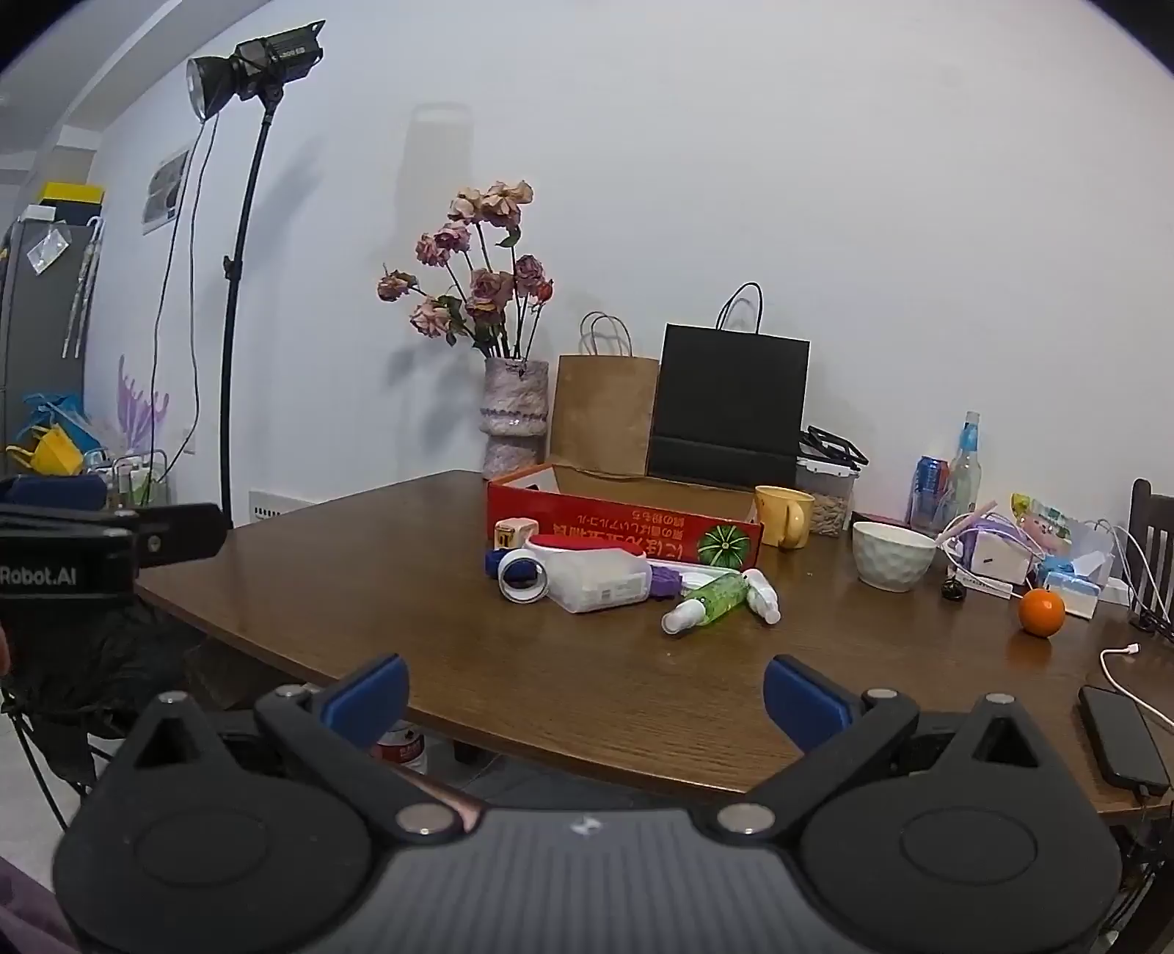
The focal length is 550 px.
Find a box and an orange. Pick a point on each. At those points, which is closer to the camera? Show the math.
Box: pixel (679, 521), depth ~ 61.7 cm
Orange: pixel (1041, 607), depth ~ 48.5 cm
Comparison: 48.5 < 61.7
Closer: orange
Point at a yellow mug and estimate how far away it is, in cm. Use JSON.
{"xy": [784, 511], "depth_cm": 77.0}
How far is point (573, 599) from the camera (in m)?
0.482
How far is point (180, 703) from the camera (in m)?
0.070
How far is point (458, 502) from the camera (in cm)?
86.5
